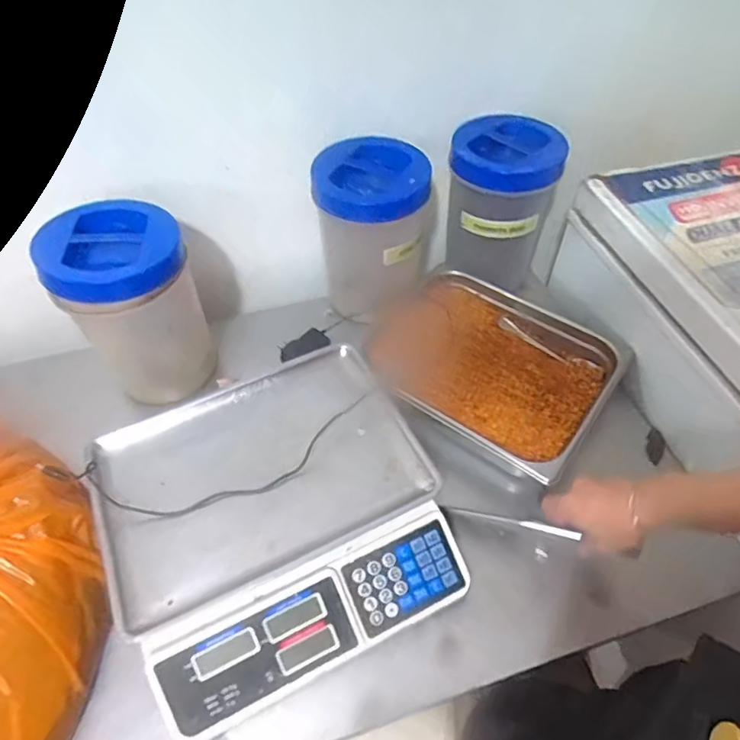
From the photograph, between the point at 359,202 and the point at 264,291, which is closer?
the point at 359,202

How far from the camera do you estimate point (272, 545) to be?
539 millimetres

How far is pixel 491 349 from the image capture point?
0.777 m

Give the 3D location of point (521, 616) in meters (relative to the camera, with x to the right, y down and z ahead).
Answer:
(0.166, 0.269, 0.588)

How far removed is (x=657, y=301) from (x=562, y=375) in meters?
0.160

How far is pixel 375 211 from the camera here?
0.692 metres

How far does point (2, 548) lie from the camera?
21.07 inches

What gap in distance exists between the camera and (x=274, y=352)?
868 millimetres

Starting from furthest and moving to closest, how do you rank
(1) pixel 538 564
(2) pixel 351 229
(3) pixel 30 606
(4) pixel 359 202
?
(2) pixel 351 229 → (4) pixel 359 202 → (1) pixel 538 564 → (3) pixel 30 606

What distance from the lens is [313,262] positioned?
0.833m

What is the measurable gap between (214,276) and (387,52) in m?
0.474

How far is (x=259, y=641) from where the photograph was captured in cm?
52.1

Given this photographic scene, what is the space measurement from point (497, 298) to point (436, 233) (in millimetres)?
139

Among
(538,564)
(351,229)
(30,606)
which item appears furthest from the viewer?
(351,229)

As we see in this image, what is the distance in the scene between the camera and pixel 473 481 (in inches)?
28.30

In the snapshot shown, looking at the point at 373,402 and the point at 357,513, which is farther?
the point at 373,402

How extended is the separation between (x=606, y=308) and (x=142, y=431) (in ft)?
2.105

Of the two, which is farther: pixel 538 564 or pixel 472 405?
pixel 472 405

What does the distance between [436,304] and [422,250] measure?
0.284 feet

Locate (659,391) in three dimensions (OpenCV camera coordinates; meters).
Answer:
(0.380, 0.029, 0.703)

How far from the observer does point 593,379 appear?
77.0 cm

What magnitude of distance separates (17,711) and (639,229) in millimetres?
846

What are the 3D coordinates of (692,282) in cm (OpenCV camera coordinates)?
(38.2, -10.4, 63.6)
